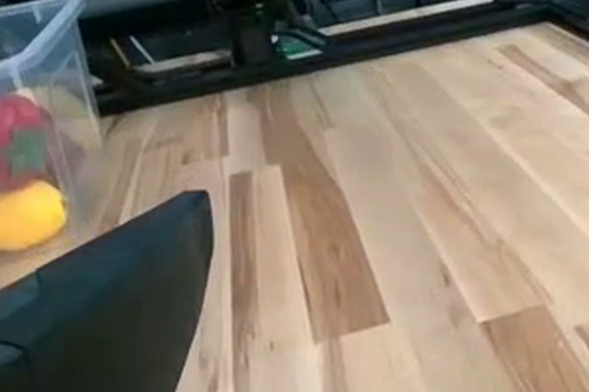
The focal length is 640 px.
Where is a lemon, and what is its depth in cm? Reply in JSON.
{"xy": [18, 217], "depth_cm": 46.3}
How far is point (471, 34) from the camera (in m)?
0.803
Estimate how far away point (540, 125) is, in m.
0.549
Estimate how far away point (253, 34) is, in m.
0.750
